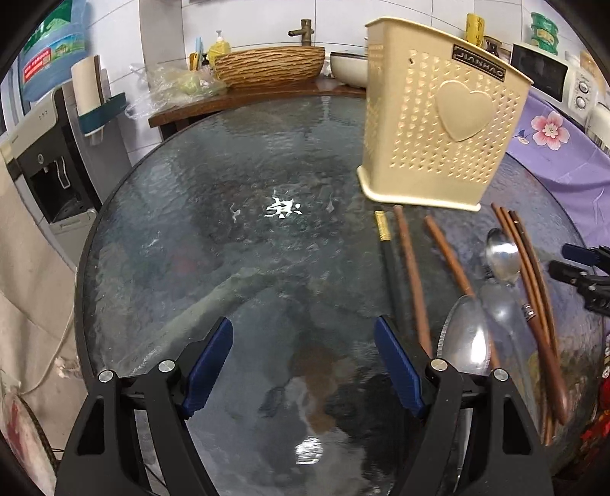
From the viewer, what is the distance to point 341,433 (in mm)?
88

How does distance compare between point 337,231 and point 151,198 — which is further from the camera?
point 151,198

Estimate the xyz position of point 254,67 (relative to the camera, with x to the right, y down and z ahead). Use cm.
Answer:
(-14.6, -55.2, 50.7)

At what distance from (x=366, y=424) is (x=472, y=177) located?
21.5cm

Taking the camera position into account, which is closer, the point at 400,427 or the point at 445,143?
the point at 400,427

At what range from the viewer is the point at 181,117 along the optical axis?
0.551 metres

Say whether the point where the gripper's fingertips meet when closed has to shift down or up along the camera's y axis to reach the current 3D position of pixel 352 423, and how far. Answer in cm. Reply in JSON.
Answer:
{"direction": "down", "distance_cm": 4.7}

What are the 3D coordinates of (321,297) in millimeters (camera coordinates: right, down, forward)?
(10, 24, 139)

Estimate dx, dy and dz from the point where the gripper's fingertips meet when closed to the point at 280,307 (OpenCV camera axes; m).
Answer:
(-0.014, -0.005, 0.004)

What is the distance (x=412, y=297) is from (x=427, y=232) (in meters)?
0.069

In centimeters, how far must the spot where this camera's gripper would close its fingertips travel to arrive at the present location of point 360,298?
3.6

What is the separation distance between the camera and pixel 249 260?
158 mm

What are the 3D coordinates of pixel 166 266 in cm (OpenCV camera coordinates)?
(-10.4, 0.7, 15.4)

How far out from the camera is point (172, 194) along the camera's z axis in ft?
0.705

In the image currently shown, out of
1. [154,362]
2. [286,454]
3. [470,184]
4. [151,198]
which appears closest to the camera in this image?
[286,454]

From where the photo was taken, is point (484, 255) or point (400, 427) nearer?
point (400, 427)

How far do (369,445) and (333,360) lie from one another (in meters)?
0.051

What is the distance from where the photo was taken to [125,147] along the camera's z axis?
1.996 ft

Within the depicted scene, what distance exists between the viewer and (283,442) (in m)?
0.085

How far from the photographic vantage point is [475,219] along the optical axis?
18.8cm

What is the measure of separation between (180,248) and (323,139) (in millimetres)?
235

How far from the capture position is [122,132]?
56.5 cm

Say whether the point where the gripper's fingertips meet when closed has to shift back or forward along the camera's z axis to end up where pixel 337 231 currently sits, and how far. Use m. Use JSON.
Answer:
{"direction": "forward", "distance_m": 0.044}

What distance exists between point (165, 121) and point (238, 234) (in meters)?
0.669

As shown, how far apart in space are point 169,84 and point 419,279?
82.9cm

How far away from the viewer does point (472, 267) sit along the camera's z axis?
0.150 meters

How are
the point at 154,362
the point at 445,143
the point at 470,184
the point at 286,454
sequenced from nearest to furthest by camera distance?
the point at 286,454, the point at 154,362, the point at 445,143, the point at 470,184
